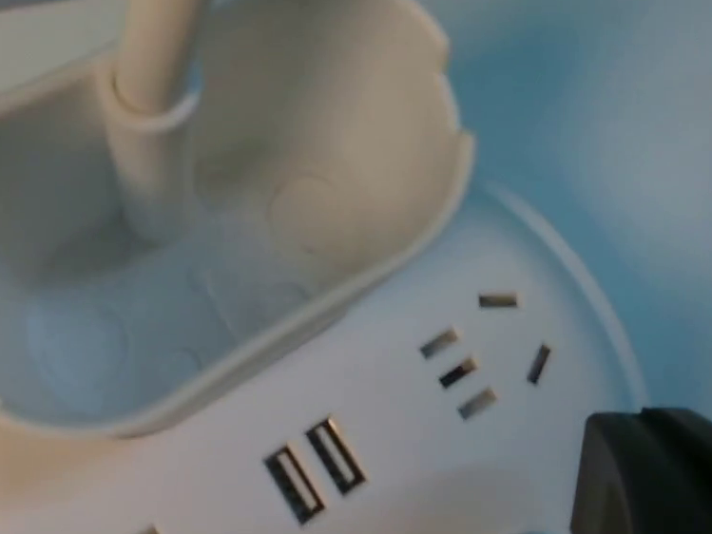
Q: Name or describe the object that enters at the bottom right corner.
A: A black, blocky part, probably a gripper finger
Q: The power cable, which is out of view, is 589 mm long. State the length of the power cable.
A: 589 mm
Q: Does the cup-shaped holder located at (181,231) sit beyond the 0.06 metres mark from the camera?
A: yes
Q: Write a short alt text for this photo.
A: A blurry close-up of an open, pale plastic container and a white surface with small rectangular slots, against a blue background.
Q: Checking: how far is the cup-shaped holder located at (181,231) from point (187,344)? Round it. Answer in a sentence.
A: The actual distance between the cup-shaped holder located at (181,231) and point (187,344) is close to 0.02 metres.
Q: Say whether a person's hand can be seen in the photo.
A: No, no hand is visible
